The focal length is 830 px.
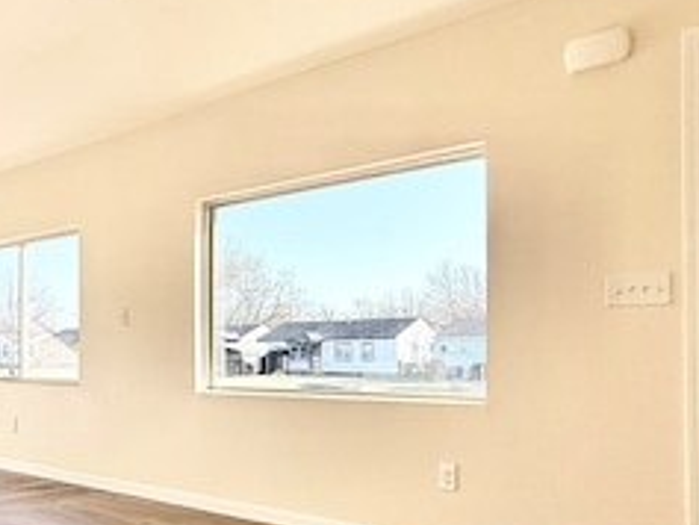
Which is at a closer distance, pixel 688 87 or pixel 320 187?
pixel 688 87

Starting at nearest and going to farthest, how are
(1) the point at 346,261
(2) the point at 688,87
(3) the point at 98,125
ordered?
(2) the point at 688,87
(1) the point at 346,261
(3) the point at 98,125

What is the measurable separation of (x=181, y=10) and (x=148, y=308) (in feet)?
6.51

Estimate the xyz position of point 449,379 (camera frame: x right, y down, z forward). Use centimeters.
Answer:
(46, 58, 421)

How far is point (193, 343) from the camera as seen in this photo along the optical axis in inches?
205

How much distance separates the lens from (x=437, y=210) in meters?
4.36

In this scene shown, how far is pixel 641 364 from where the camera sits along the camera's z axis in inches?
142

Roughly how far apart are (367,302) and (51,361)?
312 cm

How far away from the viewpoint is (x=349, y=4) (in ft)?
13.8

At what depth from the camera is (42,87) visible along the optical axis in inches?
215

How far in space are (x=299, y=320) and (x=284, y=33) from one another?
1582 mm

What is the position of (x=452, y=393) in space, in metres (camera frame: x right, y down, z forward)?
(0.47, 0.65, 4.17)

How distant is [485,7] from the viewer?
4112 millimetres

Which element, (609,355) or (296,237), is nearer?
(609,355)

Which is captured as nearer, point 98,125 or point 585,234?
point 585,234

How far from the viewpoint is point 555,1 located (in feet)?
13.0

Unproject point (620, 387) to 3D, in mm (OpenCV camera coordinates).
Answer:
(1068, 528, 3638)

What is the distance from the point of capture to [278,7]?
14.2 ft

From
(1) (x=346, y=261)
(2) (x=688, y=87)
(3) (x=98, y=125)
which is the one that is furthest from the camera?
(3) (x=98, y=125)

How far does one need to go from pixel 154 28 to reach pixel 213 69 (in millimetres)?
415

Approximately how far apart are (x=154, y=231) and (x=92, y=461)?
1.78 m

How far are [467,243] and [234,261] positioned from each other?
64.4 inches

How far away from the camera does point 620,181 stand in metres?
3.72
